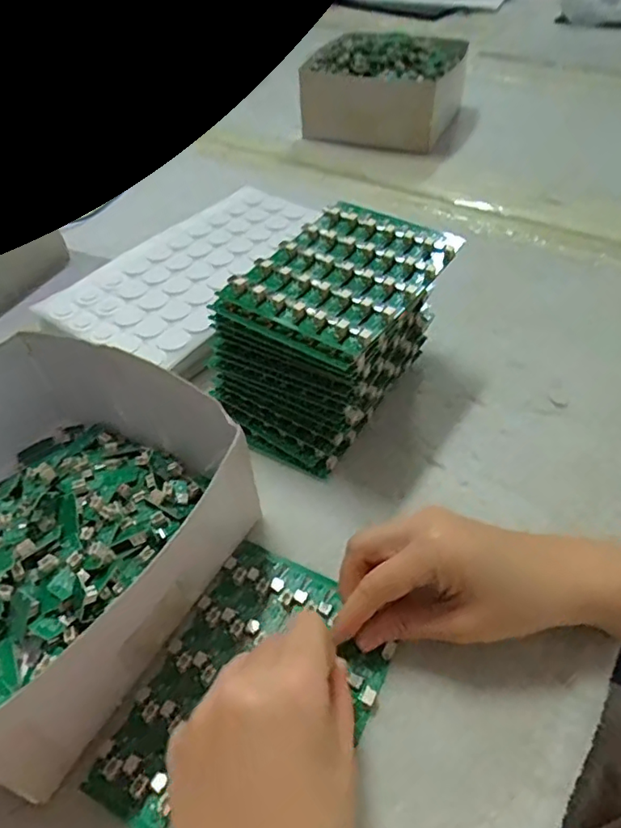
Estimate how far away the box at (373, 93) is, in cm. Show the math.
Endpoints: (299, 93), (463, 93)
Real size: about 24.5 cm
Size in pixels = 463 - 299 = 164 px
Focal length: about 570 px
Distance = focal length * real size / size in pixels = 570 * 24.5 / 164 = 85.2 cm
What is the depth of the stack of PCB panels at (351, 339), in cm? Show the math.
Endpoints: (416, 225), (250, 446)
Real size: about 21.8 cm
Size in pixels = sqrt((416 - 250)^2 + (446 - 225)^2) = 276 px
Distance = focal length * real size / size in pixels = 570 * 21.8 / 276 = 45.0 cm
